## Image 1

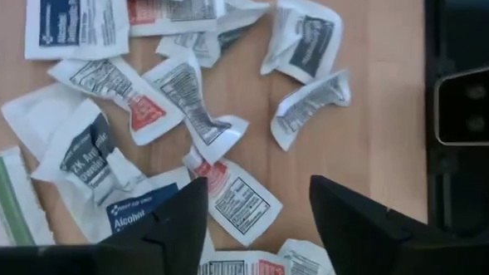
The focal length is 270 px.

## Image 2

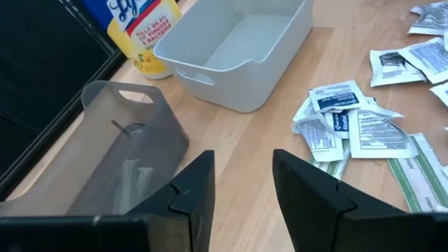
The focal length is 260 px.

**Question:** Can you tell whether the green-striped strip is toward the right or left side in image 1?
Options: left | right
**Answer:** left

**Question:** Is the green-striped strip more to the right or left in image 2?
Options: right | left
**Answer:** right

